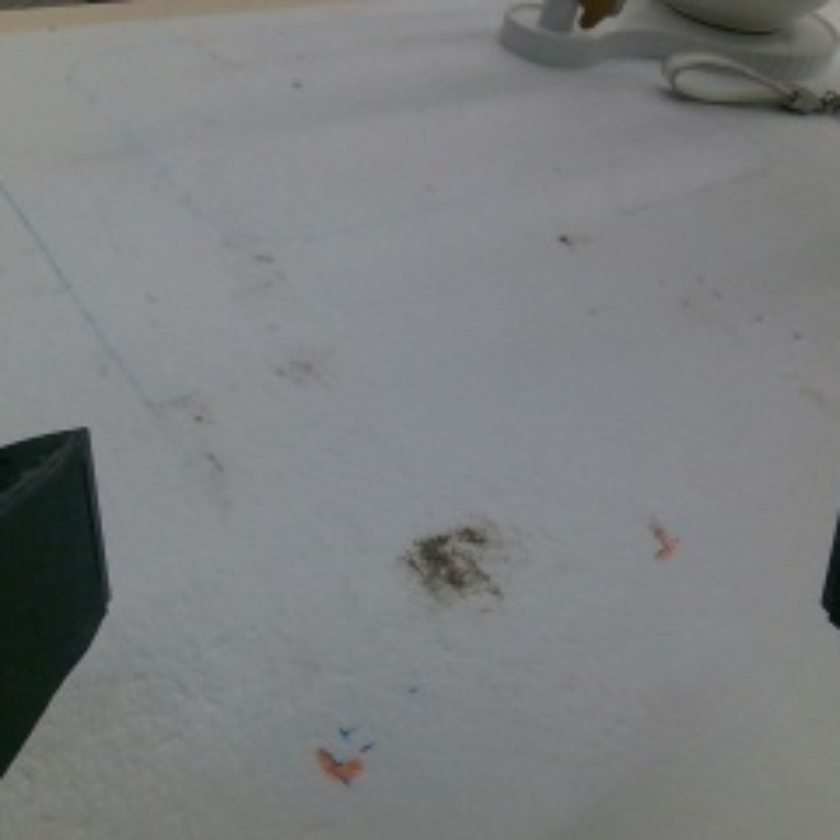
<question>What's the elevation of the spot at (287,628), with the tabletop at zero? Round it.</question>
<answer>About 0 cm</answer>
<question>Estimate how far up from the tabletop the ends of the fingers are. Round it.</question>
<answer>About 6 cm</answer>
